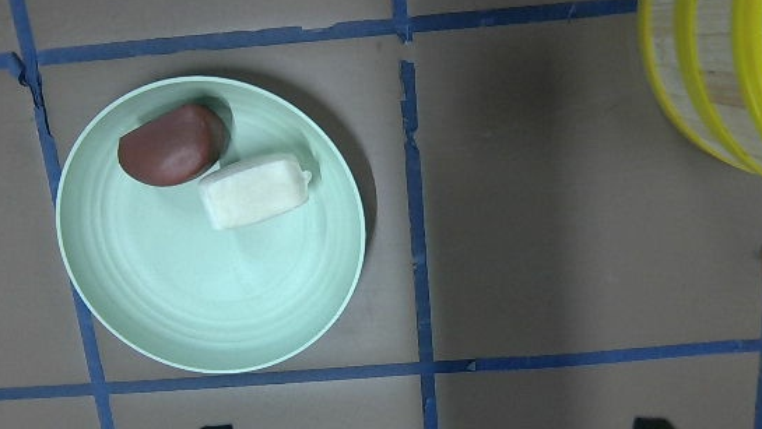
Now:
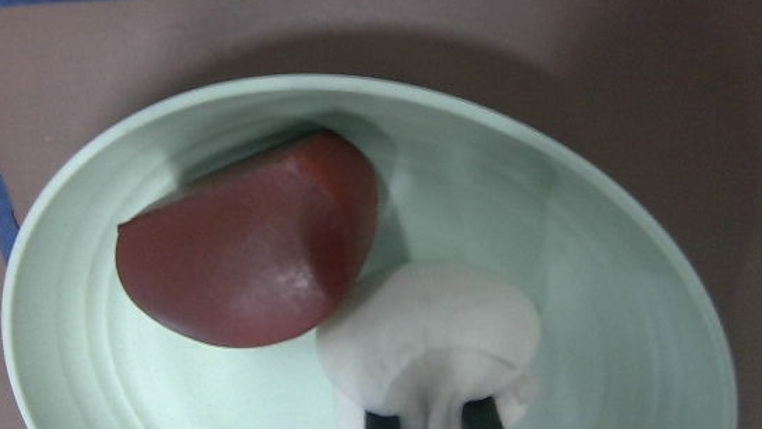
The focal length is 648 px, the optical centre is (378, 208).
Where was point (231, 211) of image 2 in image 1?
[164, 127]
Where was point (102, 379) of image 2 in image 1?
[98, 234]
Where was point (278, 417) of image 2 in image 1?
[184, 252]
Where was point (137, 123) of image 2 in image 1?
[126, 101]
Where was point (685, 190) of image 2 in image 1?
[342, 125]
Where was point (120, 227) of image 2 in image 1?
[119, 139]
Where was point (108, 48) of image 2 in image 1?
[111, 78]
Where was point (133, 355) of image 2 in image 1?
[114, 222]
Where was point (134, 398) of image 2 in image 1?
[113, 246]
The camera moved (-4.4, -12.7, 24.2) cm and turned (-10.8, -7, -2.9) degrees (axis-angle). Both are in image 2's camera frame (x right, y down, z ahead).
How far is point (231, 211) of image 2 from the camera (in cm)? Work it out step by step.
In image 1: (164, 127)
Lens distortion: small
Corrected for the turn = (164, 127) rotated by (10.8, 7, 2.9) degrees = (249, -6)
Disparity in y = -6 - 211 = -217 px
Pixels from centre = -6 - 208 = -214 px
Depth = (focal length * move down - pixels from centre * move ahead) / disparity = (648 * (-12.7) - (-214) * 24.2) / (-217) = (-8229.6 - (-5178.8)) / (-217) = -3050.8 / (-217) = 14.1 cm
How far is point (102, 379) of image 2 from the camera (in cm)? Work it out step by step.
In image 1: (98, 234)
Lens distortion: small
Corrected for the turn = (98, 234) rotated by (10.8, 7, 2.9) degrees = (187, 101)
Disparity in y = 101 - 379 = -278 px
Pixels from centre = 101 - 208 = -107 px
Depth = (focal length * move down - pixels from centre * move ahead) / disparity = (648 * (-12.7) - (-107) * 24.2) / (-278) = (-8229.6 - (-2589.4)) / (-278) = -5640.2 / (-278) = 20.3 cm
